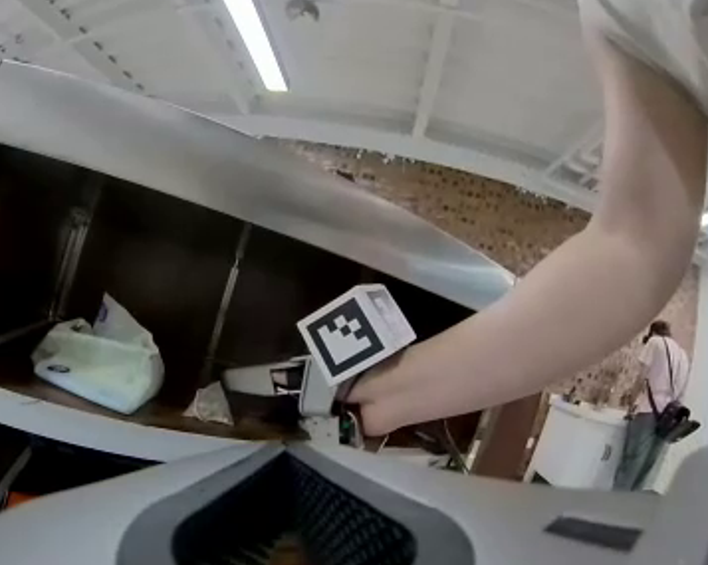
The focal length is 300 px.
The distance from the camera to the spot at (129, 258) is 50 cm.
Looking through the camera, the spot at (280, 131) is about 247 cm away.
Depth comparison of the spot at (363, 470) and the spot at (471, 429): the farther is the spot at (471, 429).
